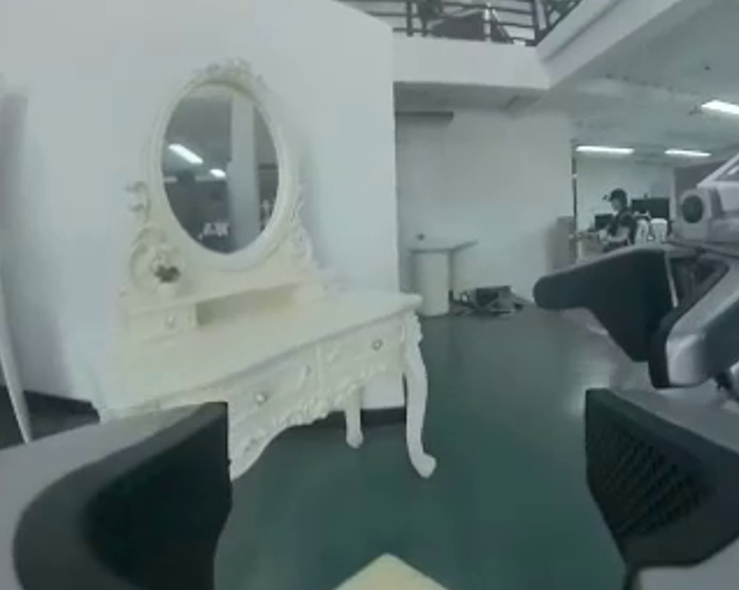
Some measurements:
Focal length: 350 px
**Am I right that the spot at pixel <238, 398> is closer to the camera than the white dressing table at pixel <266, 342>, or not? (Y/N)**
Y

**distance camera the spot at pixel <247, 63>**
That's 3.3 ft.

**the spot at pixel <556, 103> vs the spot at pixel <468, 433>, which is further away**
The more distant is the spot at pixel <556, 103>.

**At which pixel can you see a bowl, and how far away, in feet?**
There isn't a bowl in this view.

